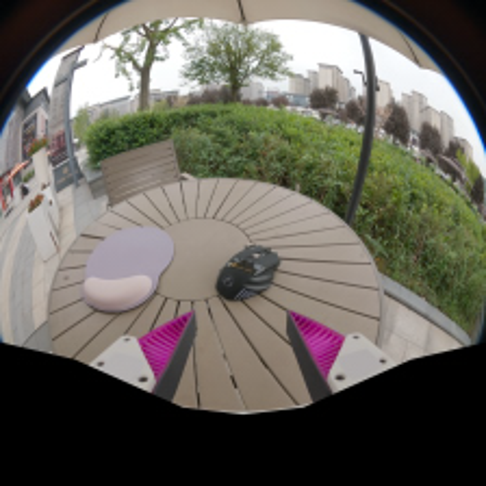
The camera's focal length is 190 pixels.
**Question:** How broad is the dark computer mouse at (250, 272) in cm? A rough figure will do. Don't use digits.
**Answer:** seven centimetres

**Question:** From where this photo was taken, how far away is the thin pole at (367, 144) in cm? A rough figure will do. Don't use digits.
**Answer:** sixty-one centimetres

**Question:** How far from the camera would you say the dark computer mouse at (250, 272) is in cm? A rough figure will do. Don't use digits.
**Answer:** thirty-one centimetres

